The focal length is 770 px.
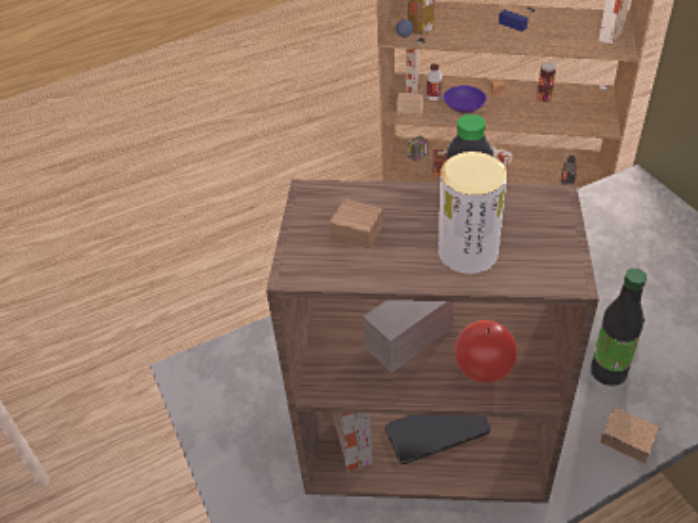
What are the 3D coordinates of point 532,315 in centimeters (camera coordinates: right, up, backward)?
(25.4, -7.5, -105.6)

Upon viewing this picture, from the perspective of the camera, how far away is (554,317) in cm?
100.8

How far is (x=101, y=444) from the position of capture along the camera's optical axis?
7.097 ft

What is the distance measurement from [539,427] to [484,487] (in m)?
0.119

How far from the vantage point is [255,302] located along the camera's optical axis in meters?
2.486

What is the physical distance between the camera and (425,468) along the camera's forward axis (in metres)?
1.146

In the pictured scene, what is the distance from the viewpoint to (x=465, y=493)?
43.89 inches

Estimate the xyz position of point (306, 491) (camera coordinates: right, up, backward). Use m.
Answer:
(-0.060, -0.331, -1.136)

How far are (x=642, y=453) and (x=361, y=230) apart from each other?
0.597 metres

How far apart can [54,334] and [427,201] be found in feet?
6.081

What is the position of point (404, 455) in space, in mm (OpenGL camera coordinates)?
(84, -288, -1154)

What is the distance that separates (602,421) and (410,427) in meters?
0.300

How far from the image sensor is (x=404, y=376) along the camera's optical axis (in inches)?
39.38

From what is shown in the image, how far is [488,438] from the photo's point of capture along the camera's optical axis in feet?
3.848

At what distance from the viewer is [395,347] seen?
3.199 feet

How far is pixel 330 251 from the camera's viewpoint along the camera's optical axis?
861 mm

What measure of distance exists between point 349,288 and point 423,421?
0.445 meters
